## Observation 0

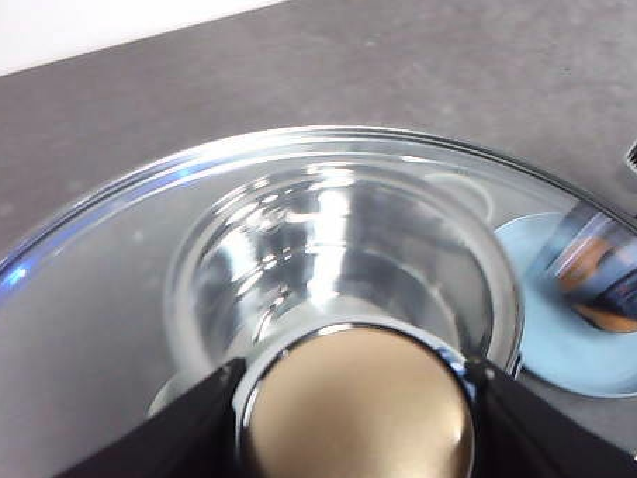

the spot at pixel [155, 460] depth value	3.6 in
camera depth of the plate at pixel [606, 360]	21.3 in
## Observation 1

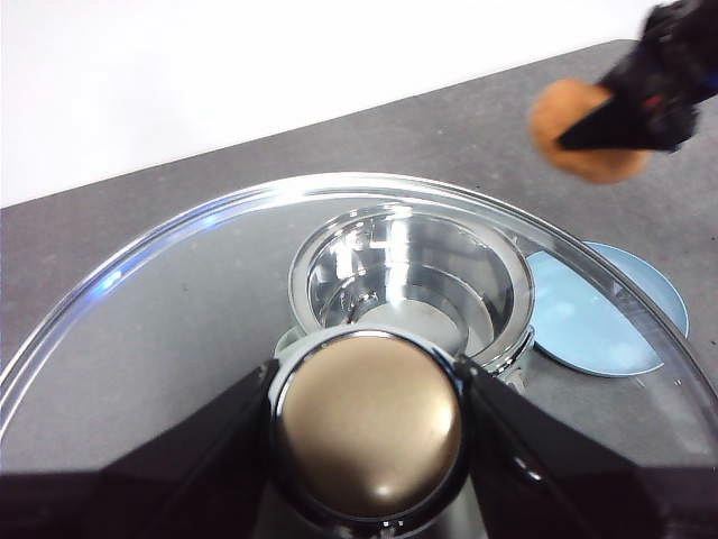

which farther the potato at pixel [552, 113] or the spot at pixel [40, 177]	The spot at pixel [40, 177]
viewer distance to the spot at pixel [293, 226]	28.0 in
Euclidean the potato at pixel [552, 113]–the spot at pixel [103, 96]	25.2 in
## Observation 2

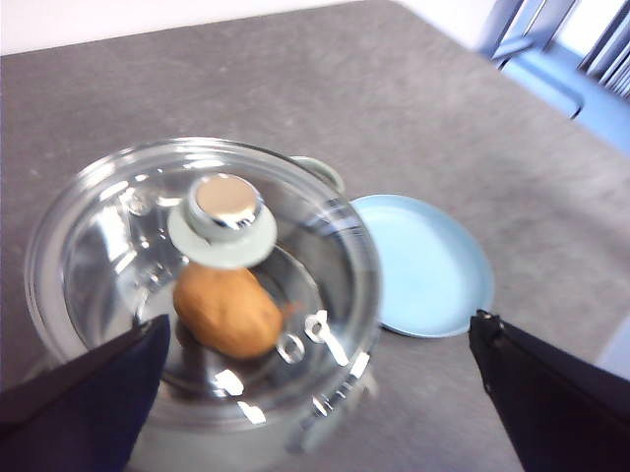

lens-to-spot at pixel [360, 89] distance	30.6 in
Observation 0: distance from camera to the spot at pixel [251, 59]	31.5 in
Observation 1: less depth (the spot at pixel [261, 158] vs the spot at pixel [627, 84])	The spot at pixel [627, 84]
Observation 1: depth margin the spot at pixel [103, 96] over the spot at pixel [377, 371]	24.7 in
